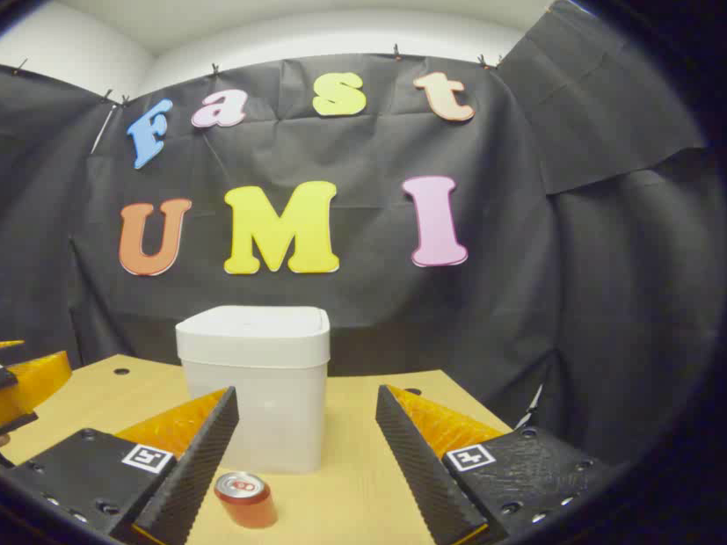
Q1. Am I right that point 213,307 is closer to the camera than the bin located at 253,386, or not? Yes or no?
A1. No.

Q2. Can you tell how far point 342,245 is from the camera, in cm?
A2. 82 centimeters.

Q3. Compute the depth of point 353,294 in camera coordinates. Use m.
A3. 0.81 meters.

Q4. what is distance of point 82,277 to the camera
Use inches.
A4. 27 inches.

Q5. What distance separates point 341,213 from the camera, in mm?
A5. 817 millimeters.

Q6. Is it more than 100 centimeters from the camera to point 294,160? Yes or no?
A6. No.

